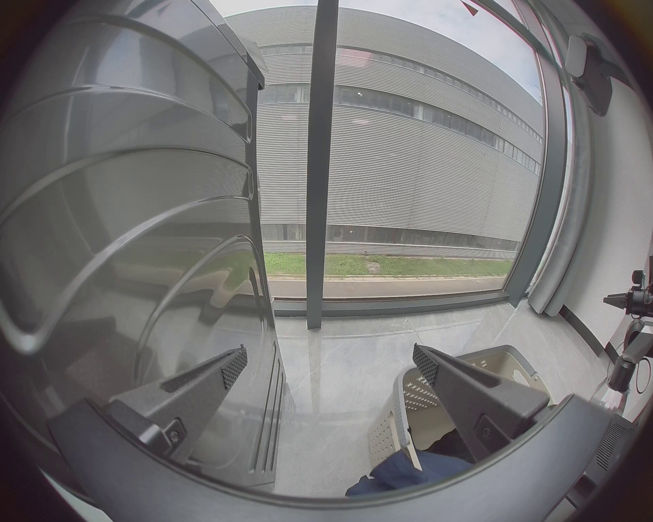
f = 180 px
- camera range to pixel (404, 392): 33.1 centimetres.
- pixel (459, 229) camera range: 78.4 centimetres.
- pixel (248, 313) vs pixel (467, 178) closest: Pixel (248, 313).
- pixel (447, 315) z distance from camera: 88.3 centimetres.
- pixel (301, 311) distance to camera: 85.2 centimetres.
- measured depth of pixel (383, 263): 84.9 centimetres.
